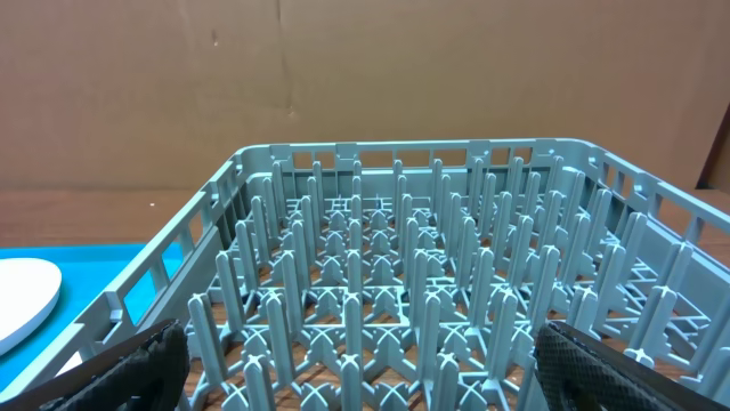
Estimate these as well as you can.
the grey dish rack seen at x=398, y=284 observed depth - 373 millimeters
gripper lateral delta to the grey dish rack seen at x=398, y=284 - right by 35 millimeters
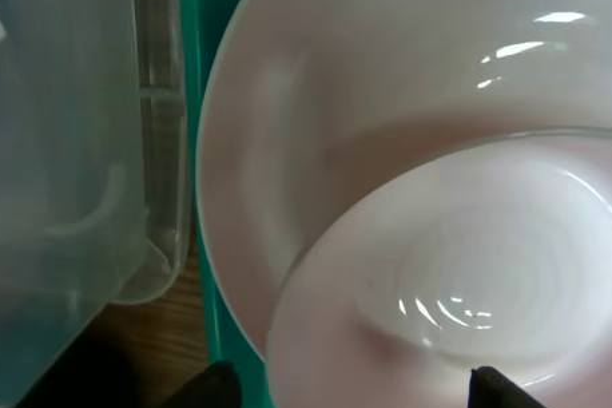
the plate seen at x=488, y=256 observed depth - 136 millimeters
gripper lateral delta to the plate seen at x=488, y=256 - right by 43 millimeters
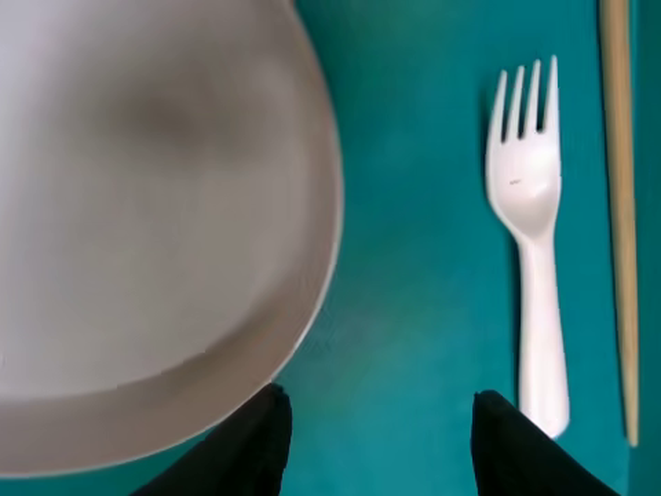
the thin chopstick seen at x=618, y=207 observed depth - 158 millimeters
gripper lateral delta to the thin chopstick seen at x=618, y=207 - right by 84 millimeters
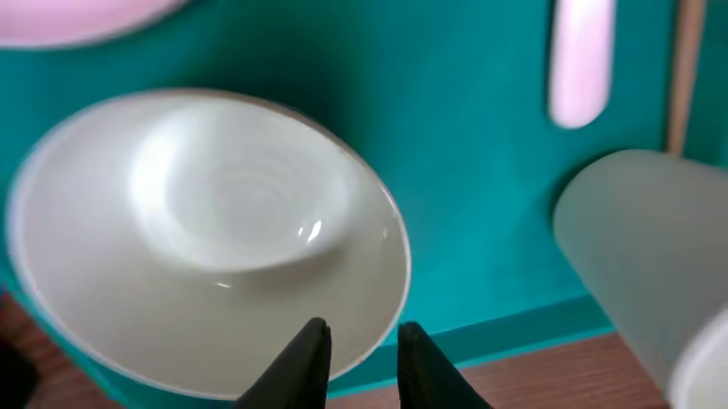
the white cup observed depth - 114 millimeters
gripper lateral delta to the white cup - right by 90 millimeters
